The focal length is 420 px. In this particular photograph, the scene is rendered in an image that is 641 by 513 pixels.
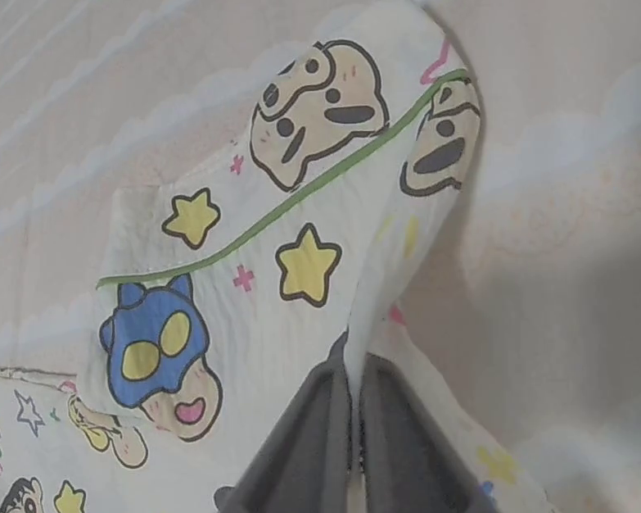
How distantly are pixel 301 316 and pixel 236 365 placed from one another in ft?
0.09

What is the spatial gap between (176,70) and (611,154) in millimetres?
181

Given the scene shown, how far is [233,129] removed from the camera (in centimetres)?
15.7

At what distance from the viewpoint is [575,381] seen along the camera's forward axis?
0.09 meters

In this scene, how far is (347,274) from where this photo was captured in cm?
12.5

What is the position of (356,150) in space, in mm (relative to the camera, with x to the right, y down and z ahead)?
(11, -31, 123)

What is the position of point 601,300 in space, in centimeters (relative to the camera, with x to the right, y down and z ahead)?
(6.7, 1.4, 9.2)

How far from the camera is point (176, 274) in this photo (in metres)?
0.15

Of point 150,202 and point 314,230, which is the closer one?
point 314,230

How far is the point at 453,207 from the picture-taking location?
0.363ft

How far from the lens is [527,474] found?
3.79 inches

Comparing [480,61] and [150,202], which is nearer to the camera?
[480,61]

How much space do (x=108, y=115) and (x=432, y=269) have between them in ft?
0.61

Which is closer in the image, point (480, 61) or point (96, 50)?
point (480, 61)

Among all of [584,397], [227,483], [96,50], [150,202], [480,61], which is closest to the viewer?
[584,397]

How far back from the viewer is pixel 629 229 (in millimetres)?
90

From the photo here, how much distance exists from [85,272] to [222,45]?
0.402 feet

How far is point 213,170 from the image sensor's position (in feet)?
0.51

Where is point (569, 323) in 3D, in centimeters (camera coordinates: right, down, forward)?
(5.9, 1.9, 9.5)

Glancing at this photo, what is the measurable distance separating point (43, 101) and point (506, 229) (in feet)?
0.98

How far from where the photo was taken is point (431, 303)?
0.11 metres

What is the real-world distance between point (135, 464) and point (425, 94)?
168 mm

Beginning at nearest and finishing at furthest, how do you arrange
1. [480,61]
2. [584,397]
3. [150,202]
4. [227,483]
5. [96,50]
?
[584,397], [480,61], [227,483], [150,202], [96,50]
